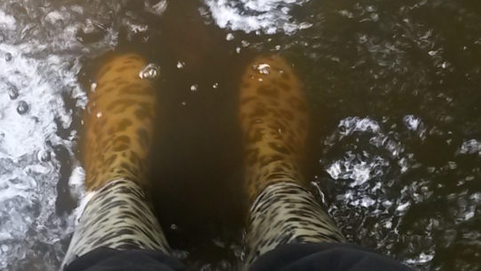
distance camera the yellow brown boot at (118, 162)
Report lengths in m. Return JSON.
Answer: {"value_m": 1.34}
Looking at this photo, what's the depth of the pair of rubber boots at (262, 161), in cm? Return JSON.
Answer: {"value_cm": 137}
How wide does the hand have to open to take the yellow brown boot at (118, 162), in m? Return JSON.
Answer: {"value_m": 0.09}
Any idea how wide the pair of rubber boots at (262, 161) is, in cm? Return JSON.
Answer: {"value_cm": 31}
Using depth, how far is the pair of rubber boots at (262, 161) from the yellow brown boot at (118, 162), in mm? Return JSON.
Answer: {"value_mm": 206}
